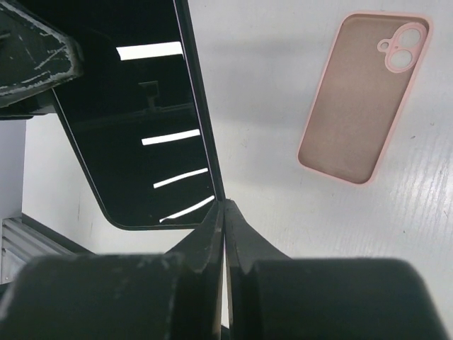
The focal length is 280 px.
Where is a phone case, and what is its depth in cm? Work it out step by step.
Pixel: (378, 49)
Opposite edges: (330, 175), (392, 14)
Apparent span = √((392 - 330)² + (175 - 14)²) = 173 px
Physical span ≈ 15.0 cm
Distance from the camera = focal length · physical span / apparent span = 280 · 15.0 / 173 = 24.3 cm
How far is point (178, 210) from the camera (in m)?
0.159
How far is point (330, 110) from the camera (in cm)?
26.7
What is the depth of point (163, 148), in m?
0.143
